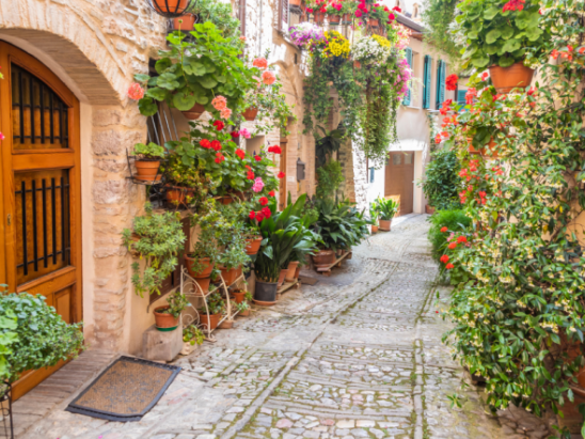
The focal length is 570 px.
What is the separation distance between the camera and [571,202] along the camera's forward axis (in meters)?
3.86

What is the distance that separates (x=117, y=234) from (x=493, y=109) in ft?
10.2

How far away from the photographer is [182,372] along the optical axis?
4896 millimetres

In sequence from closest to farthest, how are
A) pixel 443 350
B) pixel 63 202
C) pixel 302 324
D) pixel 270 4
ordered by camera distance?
pixel 63 202 → pixel 443 350 → pixel 302 324 → pixel 270 4

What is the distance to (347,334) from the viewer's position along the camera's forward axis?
6.24 m

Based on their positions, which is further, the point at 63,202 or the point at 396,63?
the point at 396,63

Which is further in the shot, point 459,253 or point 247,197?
point 247,197

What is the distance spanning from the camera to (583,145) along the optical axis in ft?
12.0

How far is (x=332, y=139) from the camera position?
1196 centimetres

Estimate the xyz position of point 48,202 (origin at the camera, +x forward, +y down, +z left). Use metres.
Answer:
(4.32, -0.13, 1.83)

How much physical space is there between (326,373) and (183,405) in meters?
1.33

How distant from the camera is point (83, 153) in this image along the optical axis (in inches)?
184

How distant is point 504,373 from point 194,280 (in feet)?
10.4

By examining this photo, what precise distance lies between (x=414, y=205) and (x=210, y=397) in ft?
51.8

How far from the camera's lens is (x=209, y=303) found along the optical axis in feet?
20.7

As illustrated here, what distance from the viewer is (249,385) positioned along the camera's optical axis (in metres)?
4.65

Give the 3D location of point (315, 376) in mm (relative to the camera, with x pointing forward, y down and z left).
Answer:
(4883, 1350, -198)

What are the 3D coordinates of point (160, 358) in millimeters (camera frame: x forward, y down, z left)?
(5099, 1236, 1172)

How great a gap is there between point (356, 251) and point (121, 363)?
26.0 ft

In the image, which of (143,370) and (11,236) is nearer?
(11,236)

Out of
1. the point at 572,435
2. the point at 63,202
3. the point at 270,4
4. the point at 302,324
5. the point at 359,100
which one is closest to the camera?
the point at 572,435

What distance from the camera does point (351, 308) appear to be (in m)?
7.70

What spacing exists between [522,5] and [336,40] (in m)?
6.65
